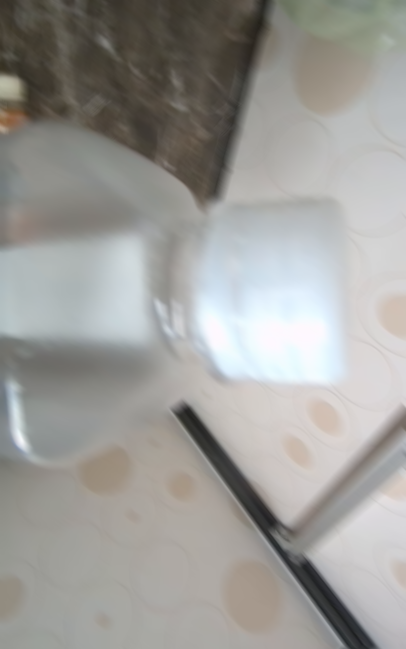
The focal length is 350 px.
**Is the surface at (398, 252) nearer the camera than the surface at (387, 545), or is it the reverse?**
The surface at (398, 252).

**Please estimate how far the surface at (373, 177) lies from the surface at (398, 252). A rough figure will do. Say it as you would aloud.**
Ten centimetres.

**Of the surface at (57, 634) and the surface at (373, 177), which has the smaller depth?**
The surface at (373, 177).

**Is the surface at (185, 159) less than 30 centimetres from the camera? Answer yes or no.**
No.

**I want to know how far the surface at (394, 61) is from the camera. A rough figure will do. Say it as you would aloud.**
Thirty-five centimetres.

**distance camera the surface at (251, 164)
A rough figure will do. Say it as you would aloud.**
Fifty-four centimetres.

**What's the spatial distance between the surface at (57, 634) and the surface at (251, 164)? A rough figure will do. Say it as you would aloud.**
Eighty centimetres.

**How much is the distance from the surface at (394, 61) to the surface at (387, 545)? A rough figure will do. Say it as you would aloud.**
Sixty-six centimetres.

